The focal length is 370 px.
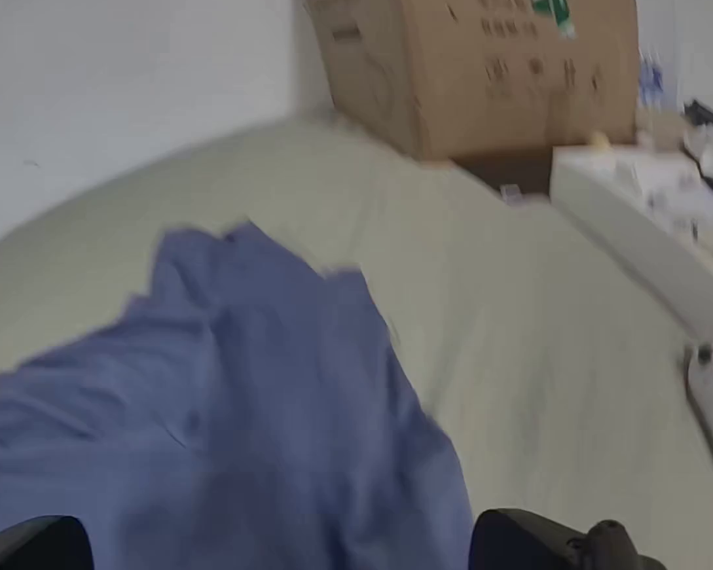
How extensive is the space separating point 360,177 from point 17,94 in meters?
1.035

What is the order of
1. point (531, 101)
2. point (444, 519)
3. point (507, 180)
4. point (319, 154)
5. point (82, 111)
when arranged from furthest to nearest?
point (82, 111), point (319, 154), point (531, 101), point (507, 180), point (444, 519)

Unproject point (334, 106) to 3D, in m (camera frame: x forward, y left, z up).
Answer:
(1.057, 0.045, 0.537)

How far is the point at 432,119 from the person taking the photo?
0.545 meters

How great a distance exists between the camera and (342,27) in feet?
2.265

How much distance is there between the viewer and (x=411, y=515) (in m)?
0.169

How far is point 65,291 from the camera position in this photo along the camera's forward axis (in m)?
0.446

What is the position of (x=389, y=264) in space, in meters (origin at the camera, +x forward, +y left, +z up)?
(0.374, -0.034, 0.021)

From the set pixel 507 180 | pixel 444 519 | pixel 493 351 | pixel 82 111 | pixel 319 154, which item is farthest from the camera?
pixel 82 111

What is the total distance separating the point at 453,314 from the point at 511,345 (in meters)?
0.055

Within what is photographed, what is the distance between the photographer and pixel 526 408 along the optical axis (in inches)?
9.13

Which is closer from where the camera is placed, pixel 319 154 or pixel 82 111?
pixel 319 154

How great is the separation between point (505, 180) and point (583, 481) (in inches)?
16.87

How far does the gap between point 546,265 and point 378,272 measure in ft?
0.559

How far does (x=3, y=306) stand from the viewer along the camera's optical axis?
0.462 meters

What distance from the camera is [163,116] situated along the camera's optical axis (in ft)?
2.984

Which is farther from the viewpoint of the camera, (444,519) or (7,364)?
(7,364)

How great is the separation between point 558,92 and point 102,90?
42.70 inches

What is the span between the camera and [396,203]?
1.583ft

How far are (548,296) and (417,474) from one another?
213mm

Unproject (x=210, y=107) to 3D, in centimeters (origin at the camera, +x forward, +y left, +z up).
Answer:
(94.6, 38.6, 52.4)

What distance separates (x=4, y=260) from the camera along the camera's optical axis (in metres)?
0.684

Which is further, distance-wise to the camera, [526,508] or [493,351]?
[493,351]
